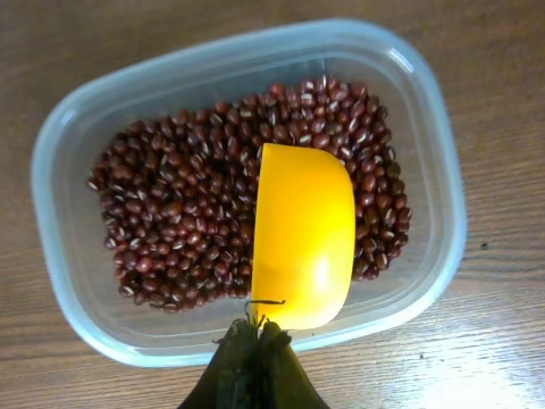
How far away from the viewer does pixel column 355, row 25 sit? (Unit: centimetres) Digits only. 13.3
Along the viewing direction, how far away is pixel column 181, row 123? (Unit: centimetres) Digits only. 16.8
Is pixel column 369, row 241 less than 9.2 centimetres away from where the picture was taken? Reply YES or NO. NO.
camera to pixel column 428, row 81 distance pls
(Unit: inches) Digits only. 5.2
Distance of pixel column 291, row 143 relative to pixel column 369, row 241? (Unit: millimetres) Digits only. 56
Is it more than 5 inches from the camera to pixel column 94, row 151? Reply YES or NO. YES.
